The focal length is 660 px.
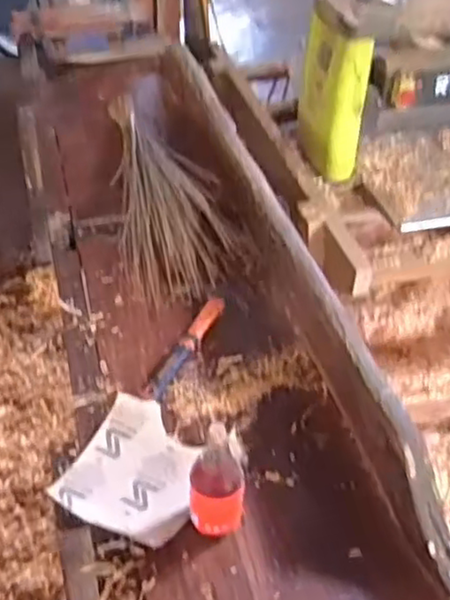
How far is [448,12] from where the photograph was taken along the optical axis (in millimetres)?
1790

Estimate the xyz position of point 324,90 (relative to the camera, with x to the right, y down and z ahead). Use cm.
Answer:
(22.8, -48.1, 160.2)

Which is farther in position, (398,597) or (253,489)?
(253,489)

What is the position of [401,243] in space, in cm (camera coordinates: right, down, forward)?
(39.2, -12.2, 152.9)

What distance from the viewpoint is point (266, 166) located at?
5.733ft

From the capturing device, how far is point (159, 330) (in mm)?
1190

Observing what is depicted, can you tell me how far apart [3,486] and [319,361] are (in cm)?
101.6

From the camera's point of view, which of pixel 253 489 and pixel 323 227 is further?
pixel 323 227

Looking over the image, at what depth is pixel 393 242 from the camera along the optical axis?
1.52m

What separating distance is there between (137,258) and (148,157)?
29.2 centimetres

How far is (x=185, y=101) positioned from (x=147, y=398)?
1060 mm

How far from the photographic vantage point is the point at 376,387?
36.51 inches

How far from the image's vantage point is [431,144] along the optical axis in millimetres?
1833

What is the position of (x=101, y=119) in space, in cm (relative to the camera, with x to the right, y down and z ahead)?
(-35.3, -50.5, 190.4)

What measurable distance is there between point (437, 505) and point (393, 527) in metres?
0.08

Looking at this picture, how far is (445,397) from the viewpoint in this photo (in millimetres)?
1760

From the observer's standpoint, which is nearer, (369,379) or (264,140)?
(369,379)

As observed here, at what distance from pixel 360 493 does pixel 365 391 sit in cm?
14.3

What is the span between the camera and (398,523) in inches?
34.59

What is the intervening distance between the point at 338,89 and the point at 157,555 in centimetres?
113.2

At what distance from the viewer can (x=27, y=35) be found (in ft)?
6.85

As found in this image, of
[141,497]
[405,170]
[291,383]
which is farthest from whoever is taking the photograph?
[405,170]

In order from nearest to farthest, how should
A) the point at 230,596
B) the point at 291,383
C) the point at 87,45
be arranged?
1. the point at 230,596
2. the point at 291,383
3. the point at 87,45
